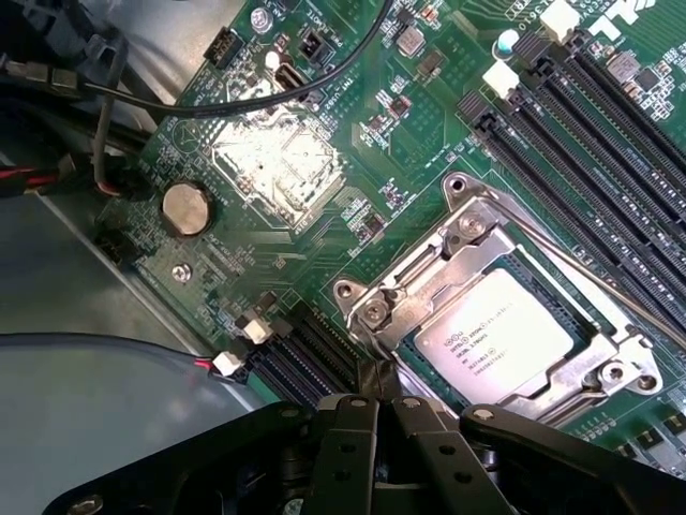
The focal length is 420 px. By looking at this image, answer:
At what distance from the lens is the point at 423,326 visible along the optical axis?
152 millimetres

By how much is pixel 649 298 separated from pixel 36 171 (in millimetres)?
204

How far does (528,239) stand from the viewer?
141mm

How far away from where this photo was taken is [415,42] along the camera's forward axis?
0.135 metres

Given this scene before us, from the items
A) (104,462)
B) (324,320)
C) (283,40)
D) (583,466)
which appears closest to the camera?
(583,466)

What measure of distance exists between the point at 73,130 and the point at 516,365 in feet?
0.669

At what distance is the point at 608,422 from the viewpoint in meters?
0.151

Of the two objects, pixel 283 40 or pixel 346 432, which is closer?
pixel 346 432

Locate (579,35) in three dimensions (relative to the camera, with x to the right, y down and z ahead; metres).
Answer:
(0.065, -0.062, 0.114)

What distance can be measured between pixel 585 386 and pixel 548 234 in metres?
0.057

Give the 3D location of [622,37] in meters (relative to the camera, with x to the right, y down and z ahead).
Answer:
(0.083, -0.067, 0.124)

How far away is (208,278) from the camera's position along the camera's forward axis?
0.176 meters

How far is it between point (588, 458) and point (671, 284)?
0.084 metres

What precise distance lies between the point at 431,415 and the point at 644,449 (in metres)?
0.099

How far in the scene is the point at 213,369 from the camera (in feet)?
0.556

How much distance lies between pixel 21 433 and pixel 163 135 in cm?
11.1

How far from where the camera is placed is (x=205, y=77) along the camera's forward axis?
156mm

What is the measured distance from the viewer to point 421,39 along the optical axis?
0.441ft

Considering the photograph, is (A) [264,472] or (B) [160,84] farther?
(B) [160,84]

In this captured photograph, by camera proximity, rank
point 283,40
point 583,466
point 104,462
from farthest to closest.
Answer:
point 283,40 → point 104,462 → point 583,466

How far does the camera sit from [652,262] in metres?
0.132

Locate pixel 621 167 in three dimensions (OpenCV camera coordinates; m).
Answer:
(0.087, -0.029, 0.130)

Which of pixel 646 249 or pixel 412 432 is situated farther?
pixel 646 249
